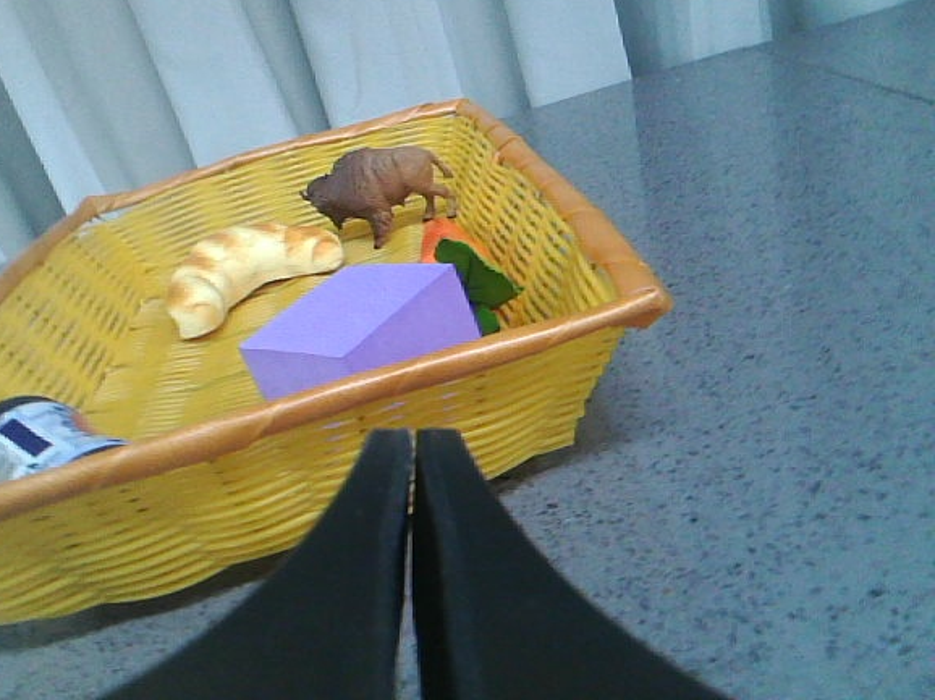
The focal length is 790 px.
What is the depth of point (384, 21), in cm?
68.2
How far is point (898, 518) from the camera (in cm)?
21.9
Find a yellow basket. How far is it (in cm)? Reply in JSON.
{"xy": [225, 477], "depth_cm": 21.8}
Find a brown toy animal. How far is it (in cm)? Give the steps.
Position in the image: (369, 181)
Endpoints: (326, 216), (447, 164)
Apparent size = sqrt((447 - 326)**2 + (216 - 164)**2) = 132 px
True size ~ 8.3 cm
Distance from the camera = focal length * true size / apparent size = 790 * 8.3 / 132 = 49.7 cm
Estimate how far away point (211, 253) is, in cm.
46.9
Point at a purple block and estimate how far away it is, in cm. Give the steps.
Position in the image: (376, 316)
Endpoints: (241, 353), (462, 288)
Apparent size = sqrt((462 - 241)**2 + (353 - 288)**2) = 230 px
True size ~ 8.0 cm
Distance from the camera = focal length * true size / apparent size = 790 * 8.0 / 230 = 27.5 cm
